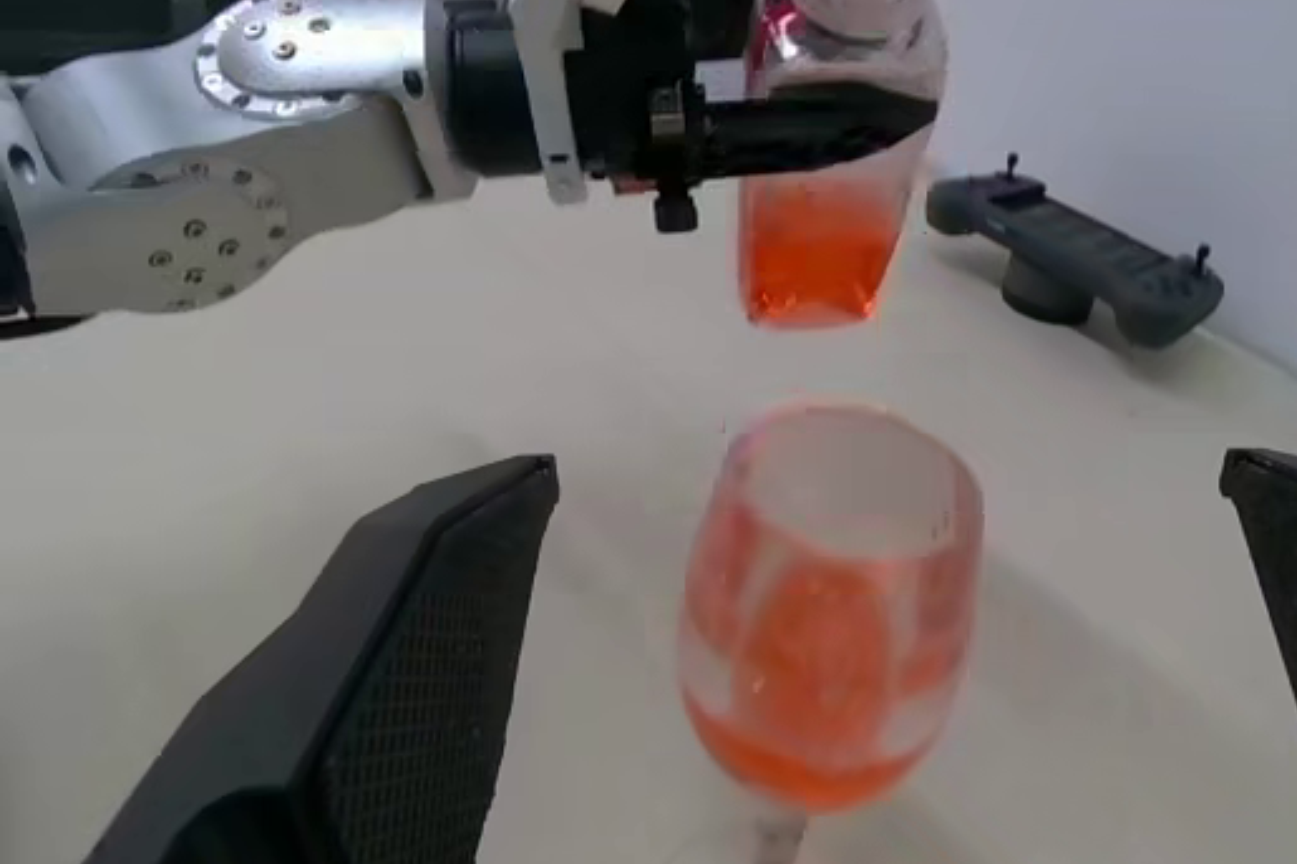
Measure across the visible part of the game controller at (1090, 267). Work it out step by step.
True size ≈ 20.2 cm
Edge pixels: (928, 191), (1201, 320)
Size in pixels = √((1201 - 928)² + (320 - 191)²) = 302 px
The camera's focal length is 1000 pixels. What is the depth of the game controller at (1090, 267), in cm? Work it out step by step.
Depth = focal length · true size / size in pixels = 1000 · 20.2 / 302 = 66.9 cm
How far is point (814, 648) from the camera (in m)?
0.198
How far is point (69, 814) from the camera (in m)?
0.293
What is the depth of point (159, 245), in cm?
26.3
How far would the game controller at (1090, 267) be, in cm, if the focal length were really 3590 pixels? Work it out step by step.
Depth = focal length · true size / size in pixels = 3590 · 20.2 / 302 = 240.1 cm
